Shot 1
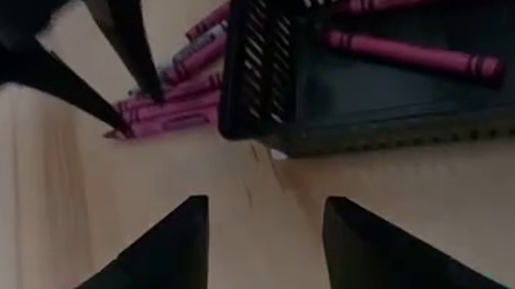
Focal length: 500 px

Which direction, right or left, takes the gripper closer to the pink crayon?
right
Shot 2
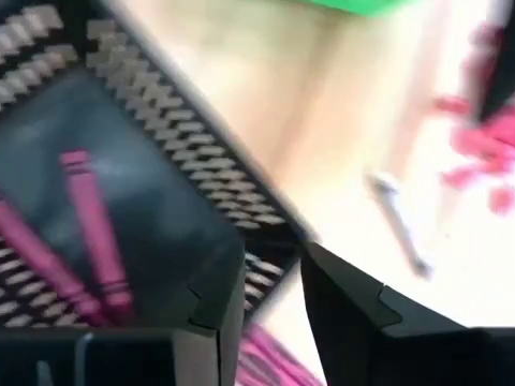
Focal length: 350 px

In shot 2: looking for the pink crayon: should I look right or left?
left
